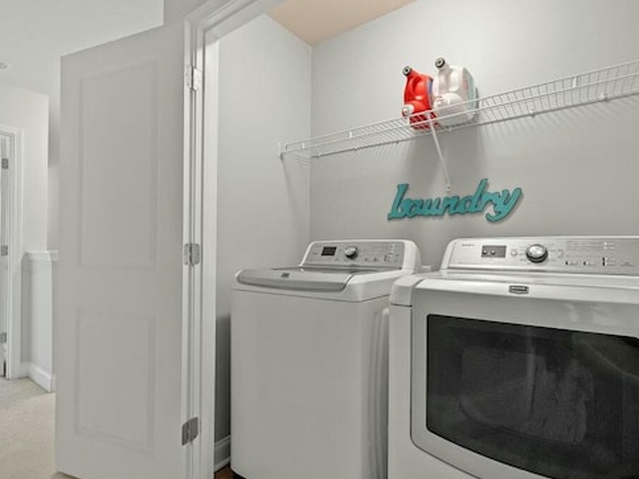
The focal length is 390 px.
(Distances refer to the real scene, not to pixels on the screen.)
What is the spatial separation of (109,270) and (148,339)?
350 mm

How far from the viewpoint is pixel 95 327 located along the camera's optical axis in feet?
5.39

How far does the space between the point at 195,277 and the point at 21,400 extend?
2.09m

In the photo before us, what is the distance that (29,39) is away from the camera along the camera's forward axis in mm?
2446

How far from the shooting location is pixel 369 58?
2254 mm

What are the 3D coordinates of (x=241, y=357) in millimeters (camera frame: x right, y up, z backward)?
(-334, -503, -1635)

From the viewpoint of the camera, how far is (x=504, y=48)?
1847 millimetres

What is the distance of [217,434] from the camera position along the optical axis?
1.84 meters

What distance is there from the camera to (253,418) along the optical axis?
159cm

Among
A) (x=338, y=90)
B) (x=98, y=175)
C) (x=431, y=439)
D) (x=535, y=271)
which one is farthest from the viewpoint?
(x=338, y=90)

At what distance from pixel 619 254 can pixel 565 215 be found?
356mm

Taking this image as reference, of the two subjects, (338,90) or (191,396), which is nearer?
(191,396)

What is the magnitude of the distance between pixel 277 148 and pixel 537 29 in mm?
1304

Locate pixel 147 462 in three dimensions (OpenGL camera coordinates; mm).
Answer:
(-696, -901, -1522)

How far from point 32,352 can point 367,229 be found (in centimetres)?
289

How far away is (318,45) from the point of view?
249cm

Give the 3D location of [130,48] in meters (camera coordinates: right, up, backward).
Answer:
(-0.80, 0.80, -1.63)

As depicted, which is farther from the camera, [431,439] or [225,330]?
[225,330]

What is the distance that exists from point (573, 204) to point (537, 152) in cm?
26

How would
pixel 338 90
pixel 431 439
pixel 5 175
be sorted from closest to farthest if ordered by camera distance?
pixel 431 439 < pixel 338 90 < pixel 5 175

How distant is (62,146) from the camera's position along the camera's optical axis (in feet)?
5.75

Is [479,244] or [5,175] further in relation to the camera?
[5,175]

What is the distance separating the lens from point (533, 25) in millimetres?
1778
